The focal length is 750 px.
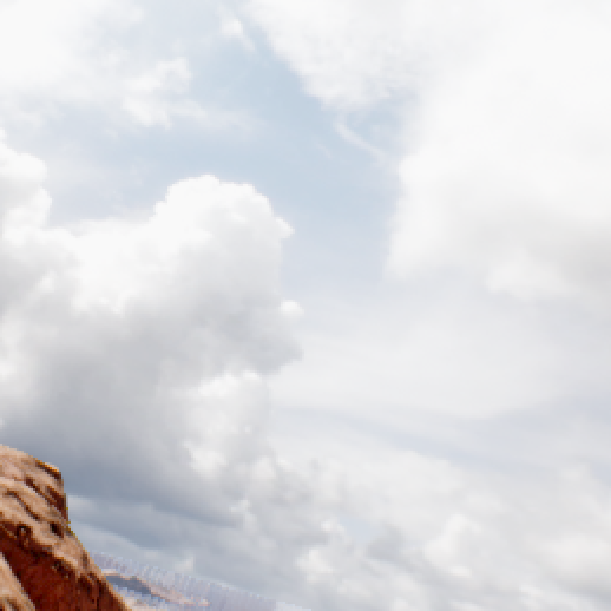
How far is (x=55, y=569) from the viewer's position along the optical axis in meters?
32.2

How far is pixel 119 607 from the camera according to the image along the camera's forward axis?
4015 cm

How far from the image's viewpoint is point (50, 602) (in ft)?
103

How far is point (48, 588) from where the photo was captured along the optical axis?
3142 cm

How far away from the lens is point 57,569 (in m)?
32.3
